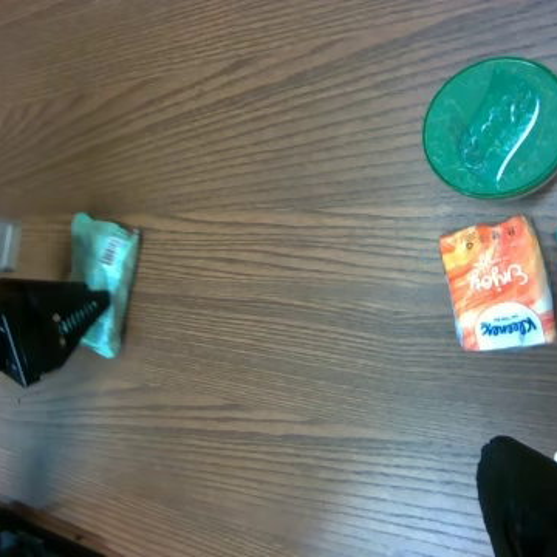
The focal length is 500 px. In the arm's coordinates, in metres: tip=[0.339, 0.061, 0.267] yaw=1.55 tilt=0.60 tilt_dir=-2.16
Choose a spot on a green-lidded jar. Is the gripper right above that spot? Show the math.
Green-lidded jar: pixel (500, 113)
Spot straight below the gripper: (448, 286)
Gap right in the image ≈ 0.029 m
Gap up in the image ≈ 0.095 m
Image right, in the arm's axes = (cos(yaw), sin(yaw)) = (cos(1.55), sin(1.55)) = (0.021, 1.000)
Image up, in the arm's axes = (-sin(yaw), cos(yaw)) = (-1.000, 0.021)
Move = gap right × image right + gap up × image up = 0.029 × (0.021, 1.000) + 0.095 × (-1.000, 0.021) = (-0.094, 0.031) m
New position = tip + move = (0.339, 0.061) + (-0.094, 0.031) = (0.245, 0.092) m
Length of the move = √((-0.094)² + 0.031²) = 0.099 m
Lined up (within 0.02 m)? 0.099 ≥ 0.02, so no
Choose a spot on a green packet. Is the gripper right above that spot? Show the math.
Green packet: pixel (105, 245)
Spot straight below the gripper: (448, 286)
Gap right in the image ≈ -0.299 m
Gap up in the image ≈ 0.017 m
Image right, in the arm's axes = (cos(yaw), sin(yaw)) = (cos(1.55), sin(1.55)) = (0.021, 1.000)
Image up, in the arm's axes = (-sin(yaw), cos(yaw)) = (-1.000, 0.021)
Move = gap right × image right + gap up × image up = -0.299 × (0.021, 1.000) + 0.017 × (-1.000, 0.021) = (-0.023, -0.299) m
New position = tip + move = (0.339, 0.061) + (-0.023, -0.299) = (0.316, -0.238) m
Length of the move = √((-0.023)² + (-0.299)²) = 0.300 m
Lined up (within 0.02 m)? 0.300 ≥ 0.02, so no
